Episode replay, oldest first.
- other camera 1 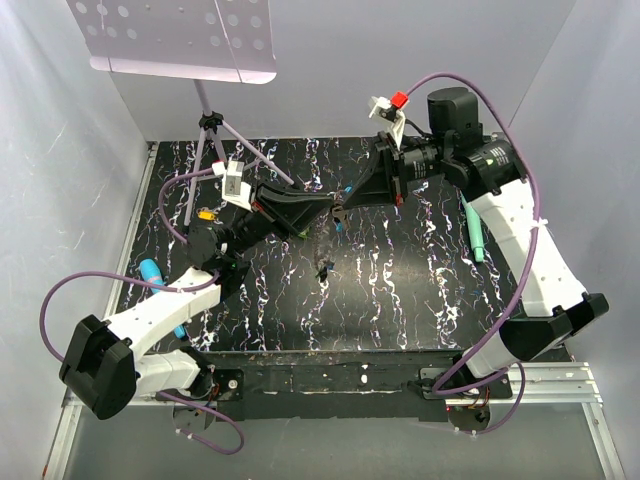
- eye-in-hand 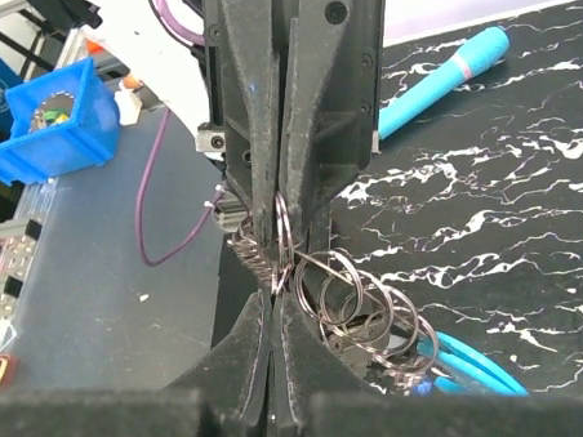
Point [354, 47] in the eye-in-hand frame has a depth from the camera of 7.8 inches.
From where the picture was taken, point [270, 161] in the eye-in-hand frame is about 5.9 inches away.
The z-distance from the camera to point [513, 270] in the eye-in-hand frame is 21.2 inches.
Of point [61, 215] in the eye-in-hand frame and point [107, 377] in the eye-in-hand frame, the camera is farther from point [61, 215] in the eye-in-hand frame.
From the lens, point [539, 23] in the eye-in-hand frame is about 27.0 inches away.
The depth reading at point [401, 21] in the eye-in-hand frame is 30.7 inches.
